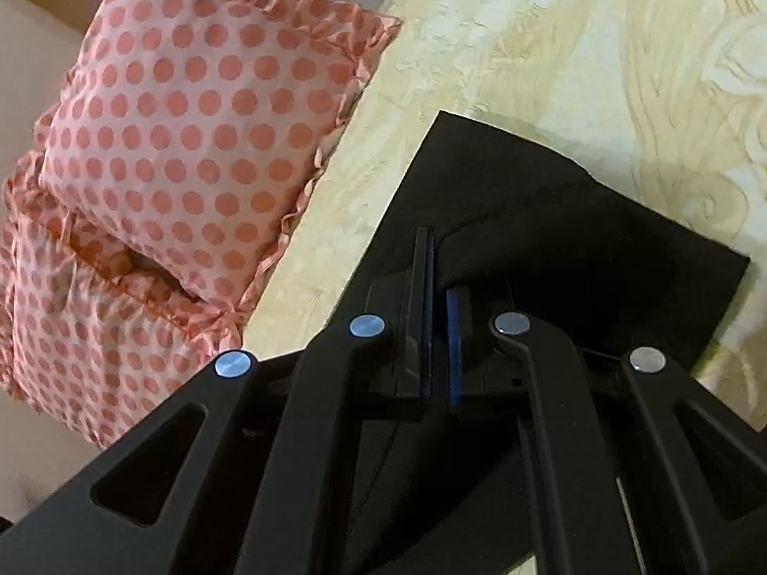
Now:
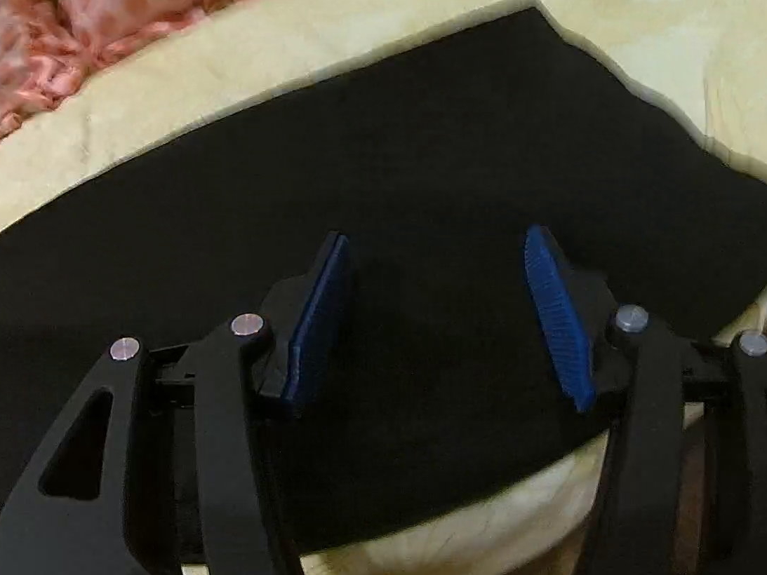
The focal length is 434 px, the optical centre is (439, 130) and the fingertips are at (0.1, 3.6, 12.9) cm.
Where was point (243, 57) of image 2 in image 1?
[323, 268]
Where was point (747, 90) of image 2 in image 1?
[663, 59]
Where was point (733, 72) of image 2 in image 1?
[645, 34]
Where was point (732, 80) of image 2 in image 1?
[646, 50]
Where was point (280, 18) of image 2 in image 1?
[328, 213]
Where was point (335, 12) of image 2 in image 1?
[359, 184]
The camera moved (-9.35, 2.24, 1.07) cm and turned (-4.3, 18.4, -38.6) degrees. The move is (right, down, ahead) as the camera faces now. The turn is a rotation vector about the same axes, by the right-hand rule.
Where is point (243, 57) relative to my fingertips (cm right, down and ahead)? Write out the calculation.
In image 1: (323, 268)
Lens distortion: significant, but it mostly cancels in the depth
Corrected for the turn = (323, 268) rotated by (4.3, -18.4, 38.6) degrees = (102, 87)
Disparity in x = 102 - 243 = -141 px
Pixels from centre = 102 - 439 = -337 px
Depth = (focal length * move right - pixels from centre * move ahead) / disparity = (434 * (-9.35) - (-337) * 1.07) / (-141) = (-4057.9 - (-360.59)) / (-141) = -3697.31 / (-141) = 26.2 cm
Right of the camera ~ -12.8 cm
Down from the camera ~ -4.8 cm
From the fingertips = (right, down, depth) - fingertips = (-12.8, -4.8, 26.2) - (0.1, 3.6, 12.9) = (-12.9, -8.4, 13.3) cm
Would closing now pinch that exact spot? no
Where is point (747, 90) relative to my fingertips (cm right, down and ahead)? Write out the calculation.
In image 1: (663, 59)
Lens distortion: too large to triangulate
Depth ~ 15.3 cm
Right of the camera ~ 13.4 cm
Down from the camera ~ -1.7 cm
From the fingertips = (right, down, depth) - fingertips = (13.4, -1.7, 15.3) - (0.1, 3.6, 12.9) = (13.3, -5.3, 2.4) cm
Would closing now pinch that exact spot? no
